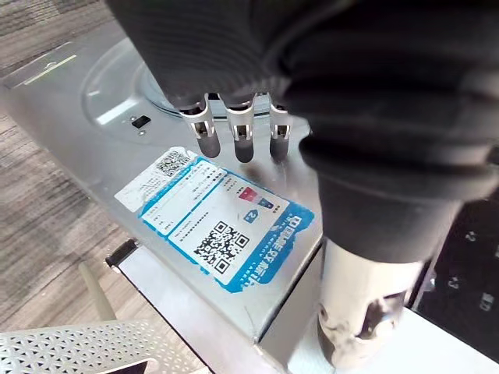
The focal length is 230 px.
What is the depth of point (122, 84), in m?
0.30
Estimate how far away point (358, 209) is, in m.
0.06
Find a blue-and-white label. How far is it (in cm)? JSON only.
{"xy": [229, 225], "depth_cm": 13.5}
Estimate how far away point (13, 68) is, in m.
0.43
